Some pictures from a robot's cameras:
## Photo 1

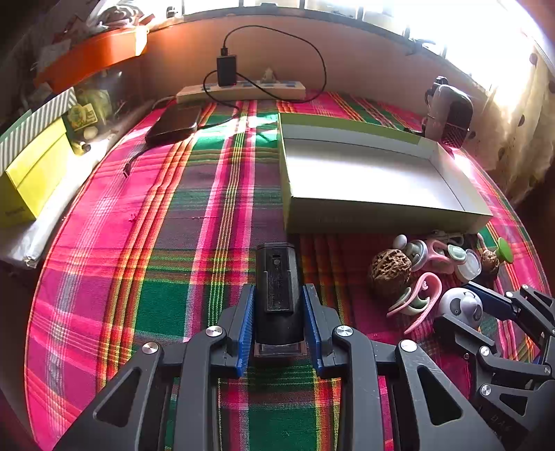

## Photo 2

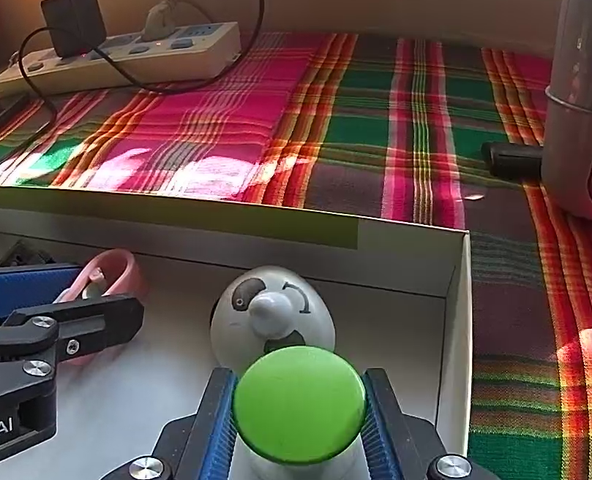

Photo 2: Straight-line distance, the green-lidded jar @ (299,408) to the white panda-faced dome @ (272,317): thirty-nine millimetres.
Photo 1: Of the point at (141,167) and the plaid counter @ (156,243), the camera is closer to the plaid counter @ (156,243).
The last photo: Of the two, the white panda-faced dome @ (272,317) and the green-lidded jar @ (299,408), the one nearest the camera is the green-lidded jar.
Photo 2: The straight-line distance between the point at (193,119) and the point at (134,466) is two hundred forty-three millimetres.
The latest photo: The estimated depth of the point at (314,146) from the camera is two hundred forty-eight millimetres.
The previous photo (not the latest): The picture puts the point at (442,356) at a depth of one hundred one millimetres.
